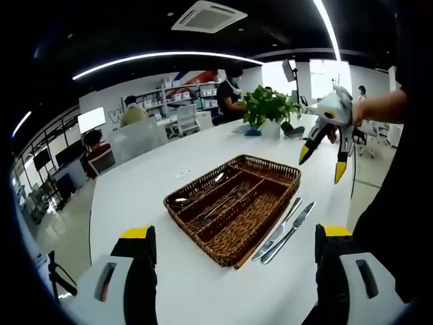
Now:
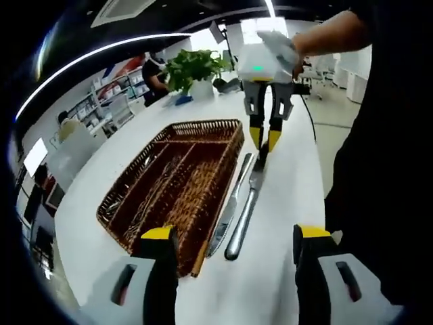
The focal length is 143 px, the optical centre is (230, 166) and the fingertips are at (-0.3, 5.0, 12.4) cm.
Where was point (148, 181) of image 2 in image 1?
[218, 193]
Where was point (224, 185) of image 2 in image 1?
[277, 215]
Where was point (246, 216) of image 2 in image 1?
[285, 239]
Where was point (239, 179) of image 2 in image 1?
[288, 214]
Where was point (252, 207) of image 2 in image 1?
[290, 235]
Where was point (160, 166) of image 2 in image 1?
[230, 186]
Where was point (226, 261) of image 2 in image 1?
[262, 264]
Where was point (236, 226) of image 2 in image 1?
[276, 244]
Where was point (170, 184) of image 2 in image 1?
[239, 202]
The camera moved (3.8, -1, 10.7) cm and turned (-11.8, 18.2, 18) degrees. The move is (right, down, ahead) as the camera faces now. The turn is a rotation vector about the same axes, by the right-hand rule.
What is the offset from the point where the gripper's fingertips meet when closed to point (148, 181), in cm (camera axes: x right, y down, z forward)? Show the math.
Same point in image 1: (218, 193)
Lens distortion: too large to triangulate
Depth ≈ 28.3 cm
Right of the camera ≈ -18.4 cm
Down from the camera ≈ 3.2 cm
From the fingertips = (right, down, depth) - fingertips = (-18.4, 3.2, 28.3) - (-0.3, 5.0, 12.4) = (-18.1, -1.8, 15.9) cm
If I closed now, would that point be between the fingertips? no
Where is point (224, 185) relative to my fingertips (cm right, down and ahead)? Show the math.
Same point in image 1: (277, 215)
Lens distortion: too large to triangulate
Depth ≈ 25.5 cm
Right of the camera = (x - centre x) · depth / focal length = (224 - 230) · 25.5 / 143 = -1.1 cm
Down from the camera = (y - centre y) · depth / focal length = (185 - 166) · 25.5 / 143 = 3.4 cm
From the fingertips = (right, down, depth) - fingertips = (-1.1, 3.4, 25.5) - (-0.3, 5.0, 12.4) = (-0.8, -1.6, 13.1) cm
If I closed now, would that point be between the fingertips? no
